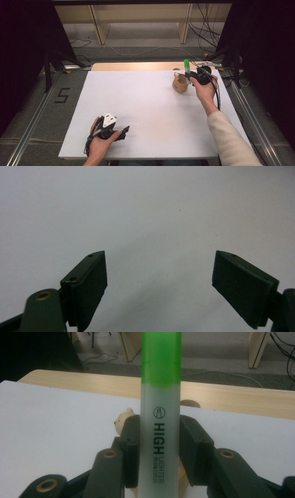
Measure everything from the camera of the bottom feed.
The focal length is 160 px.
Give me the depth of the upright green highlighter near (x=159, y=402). 0.085 m
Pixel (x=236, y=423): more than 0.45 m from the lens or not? no
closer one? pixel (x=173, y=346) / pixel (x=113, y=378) pixel (x=173, y=346)
